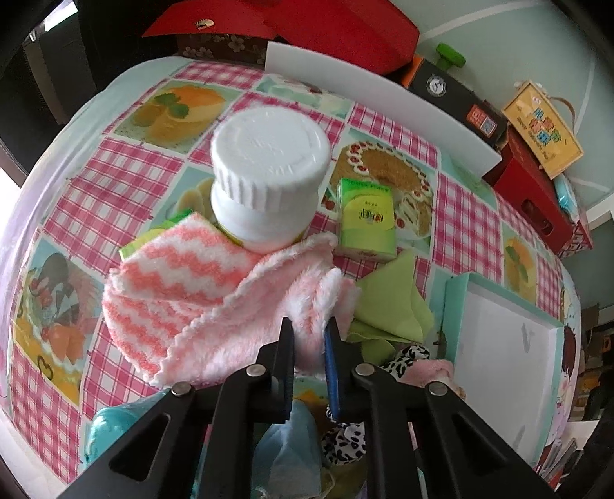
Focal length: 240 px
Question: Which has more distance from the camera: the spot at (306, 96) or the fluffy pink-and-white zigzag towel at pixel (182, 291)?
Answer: spot at (306, 96)

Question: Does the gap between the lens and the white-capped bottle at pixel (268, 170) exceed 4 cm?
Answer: Yep

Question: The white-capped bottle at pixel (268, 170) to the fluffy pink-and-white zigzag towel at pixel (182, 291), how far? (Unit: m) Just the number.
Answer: 0.076

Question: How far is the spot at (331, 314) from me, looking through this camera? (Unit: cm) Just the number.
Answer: 11.8

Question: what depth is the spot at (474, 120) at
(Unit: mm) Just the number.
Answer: 264

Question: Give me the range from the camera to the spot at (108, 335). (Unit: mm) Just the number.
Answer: 129

